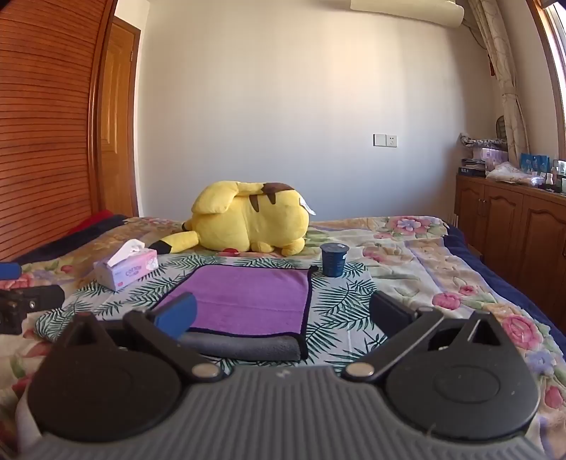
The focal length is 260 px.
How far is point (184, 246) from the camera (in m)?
0.758
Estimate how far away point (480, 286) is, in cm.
51.6
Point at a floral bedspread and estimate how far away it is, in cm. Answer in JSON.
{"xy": [403, 253], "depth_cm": 76.0}
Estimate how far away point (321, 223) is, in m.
1.057
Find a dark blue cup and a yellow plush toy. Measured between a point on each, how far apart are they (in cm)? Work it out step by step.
Dark blue cup: pixel (333, 251), depth ≈ 57.8 cm
Yellow plush toy: pixel (240, 216), depth ≈ 79.4 cm
Difference across the image ≈ 25.8 cm
Depth difference = 79.4 - 57.8 = 21.6 cm
Total distance = √(difference across the image² + depth difference²) = √(25.8² + 21.6²) = 33.6 cm
